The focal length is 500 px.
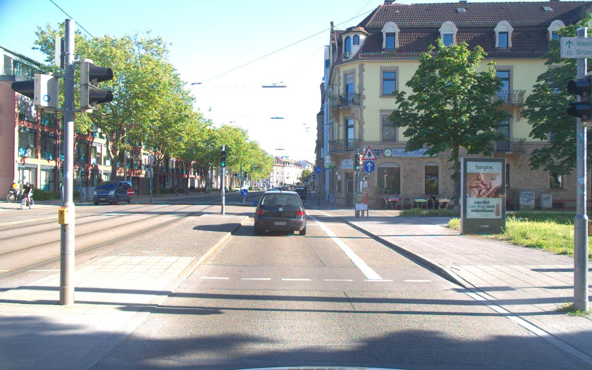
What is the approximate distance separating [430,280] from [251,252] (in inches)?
190

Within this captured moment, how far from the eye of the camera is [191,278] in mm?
8310

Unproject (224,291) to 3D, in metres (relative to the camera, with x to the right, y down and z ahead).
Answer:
(-1.15, 1.56, 7.47)

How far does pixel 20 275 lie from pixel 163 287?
9.28ft

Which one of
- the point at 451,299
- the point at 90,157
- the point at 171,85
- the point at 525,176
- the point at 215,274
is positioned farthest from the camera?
the point at 90,157

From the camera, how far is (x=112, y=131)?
187 feet

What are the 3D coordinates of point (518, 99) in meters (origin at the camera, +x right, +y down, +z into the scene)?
(17.15, -6.20, 39.29)

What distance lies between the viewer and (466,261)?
10.3 meters

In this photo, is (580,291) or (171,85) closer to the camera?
(580,291)

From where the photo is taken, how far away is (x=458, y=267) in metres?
9.47

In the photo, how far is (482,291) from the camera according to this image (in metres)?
7.70

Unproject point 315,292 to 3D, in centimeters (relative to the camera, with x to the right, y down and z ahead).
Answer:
(22, 159, 754)

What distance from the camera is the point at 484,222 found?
15759 millimetres

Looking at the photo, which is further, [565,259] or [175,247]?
[175,247]

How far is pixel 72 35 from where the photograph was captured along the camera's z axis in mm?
6225

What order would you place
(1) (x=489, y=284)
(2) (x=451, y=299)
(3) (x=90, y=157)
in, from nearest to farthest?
(2) (x=451, y=299), (1) (x=489, y=284), (3) (x=90, y=157)

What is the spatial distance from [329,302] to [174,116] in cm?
5231

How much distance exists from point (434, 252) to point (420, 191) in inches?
1132

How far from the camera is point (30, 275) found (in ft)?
28.1

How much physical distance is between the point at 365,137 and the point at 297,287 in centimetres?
3299

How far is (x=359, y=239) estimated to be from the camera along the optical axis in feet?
50.5

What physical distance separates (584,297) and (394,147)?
3330 cm

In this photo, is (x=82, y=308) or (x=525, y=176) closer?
(x=82, y=308)
